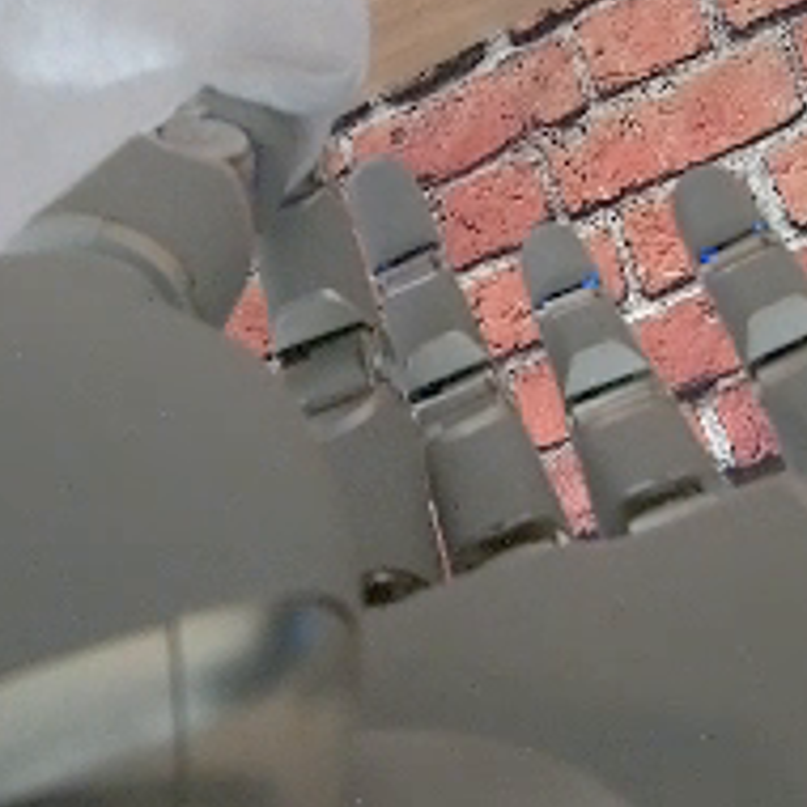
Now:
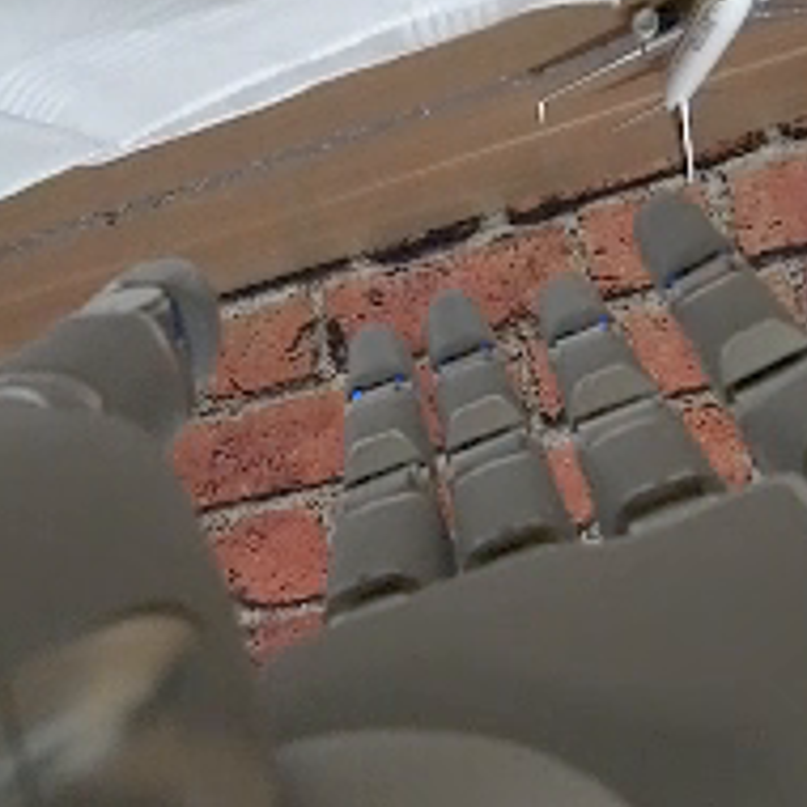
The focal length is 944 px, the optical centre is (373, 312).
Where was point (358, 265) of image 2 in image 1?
[379, 109]
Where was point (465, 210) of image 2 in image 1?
[468, 35]
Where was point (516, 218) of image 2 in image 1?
[518, 38]
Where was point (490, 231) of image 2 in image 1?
[496, 55]
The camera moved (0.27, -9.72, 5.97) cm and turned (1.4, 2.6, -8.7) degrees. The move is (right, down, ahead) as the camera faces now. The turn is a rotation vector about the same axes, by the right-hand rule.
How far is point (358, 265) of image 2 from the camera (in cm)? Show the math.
Match in image 1: (379, 109)
Lens distortion: small, but non-square pixels can throw off triangulation
Depth by eye ≈ 68.2 cm
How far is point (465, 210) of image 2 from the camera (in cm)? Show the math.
Match in image 1: (468, 35)
Lens distortion: small, but non-square pixels can throw off triangulation
Depth by eye ≈ 62.6 cm
